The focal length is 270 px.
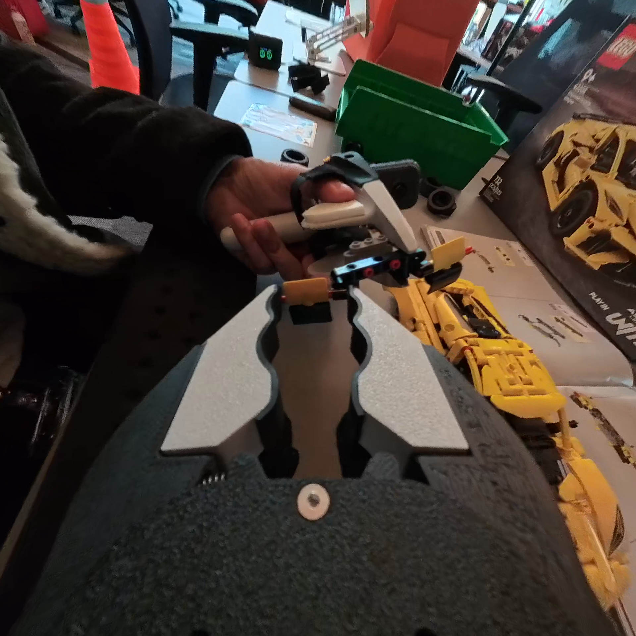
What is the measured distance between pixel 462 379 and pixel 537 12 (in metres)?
6.61

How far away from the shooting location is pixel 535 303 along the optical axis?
369 millimetres

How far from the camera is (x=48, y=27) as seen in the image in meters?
2.04

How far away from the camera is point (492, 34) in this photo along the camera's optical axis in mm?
2411

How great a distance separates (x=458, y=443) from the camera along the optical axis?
6.3 cm

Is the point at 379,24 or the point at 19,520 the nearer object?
the point at 19,520

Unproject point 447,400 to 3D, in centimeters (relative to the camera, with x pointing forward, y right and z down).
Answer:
(7.3, 3.5, 2.3)

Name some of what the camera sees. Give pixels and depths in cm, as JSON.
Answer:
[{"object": "green bin", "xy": [413, 134], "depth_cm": 46.7}, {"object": "instruction booklet", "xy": [509, 275], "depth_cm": 39.8}]

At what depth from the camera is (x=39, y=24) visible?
1.94 m

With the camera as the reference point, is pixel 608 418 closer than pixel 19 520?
No

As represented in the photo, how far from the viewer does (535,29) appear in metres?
2.31

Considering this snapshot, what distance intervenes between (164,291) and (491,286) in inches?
15.57

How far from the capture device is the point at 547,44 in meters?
0.96

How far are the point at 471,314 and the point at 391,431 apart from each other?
232 mm

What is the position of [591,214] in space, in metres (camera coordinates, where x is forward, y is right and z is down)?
(0.388, 0.398, -0.150)

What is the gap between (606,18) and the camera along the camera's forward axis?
0.82 m

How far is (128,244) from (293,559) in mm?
271

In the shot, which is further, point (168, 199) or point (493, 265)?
point (493, 265)
